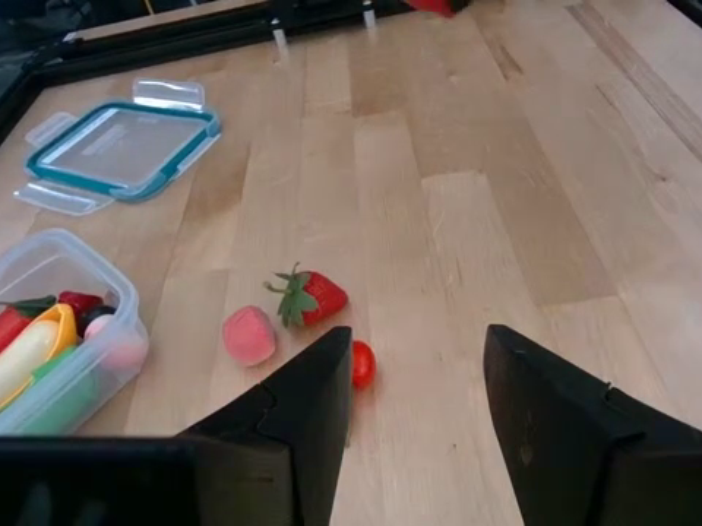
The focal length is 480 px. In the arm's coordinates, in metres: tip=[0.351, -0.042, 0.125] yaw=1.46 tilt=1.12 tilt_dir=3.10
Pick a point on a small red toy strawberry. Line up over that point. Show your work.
Small red toy strawberry: pixel (313, 300)
Going straight down, the gripper lands at: (452, 521)
Gap right in the picture: about -0.063 m
Gap up in the picture: about 0.109 m
Picture right, in the arm's axes = (cos(yaw), sin(yaw)) = (cos(1.46), sin(1.46)) = (0.111, 0.994)
Picture up, in the arm's axes = (-sin(yaw), cos(yaw)) = (-0.994, 0.111)
Move = gap right * picture right + gap up * picture up = -0.063 * (0.111, 0.994) + 0.109 * (-0.994, 0.111) = (-0.115, -0.051) m
New position = tip + move = (0.351, -0.042) + (-0.115, -0.051) = (0.236, -0.093) m
Distance to move = sqrt((-0.115)^2 + (-0.051)^2) = 0.126 m
Lined up before moving (within 0.02 m)? 0.126 >= 0.02, so no
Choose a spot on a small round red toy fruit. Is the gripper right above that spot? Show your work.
Small round red toy fruit: pixel (369, 373)
Going straight down, the gripper lands at: (452, 521)
Gap right in the picture: about -0.034 m
Gap up in the picture: about 0.067 m
Picture right, in the arm's axes = (cos(yaw), sin(yaw)) = (cos(1.46), sin(1.46)) = (0.111, 0.994)
Picture up, in the arm's axes = (-sin(yaw), cos(yaw)) = (-0.994, 0.111)
Move = gap right * picture right + gap up * picture up = -0.034 * (0.111, 0.994) + 0.067 * (-0.994, 0.111) = (-0.070, -0.026) m
New position = tip + move = (0.351, -0.042) + (-0.070, -0.026) = (0.281, -0.068) m
Distance to move = sqrt((-0.070)^2 + (-0.026)^2) = 0.075 m
Lined up (within 0.02 m)? 0.075 >= 0.02, so no
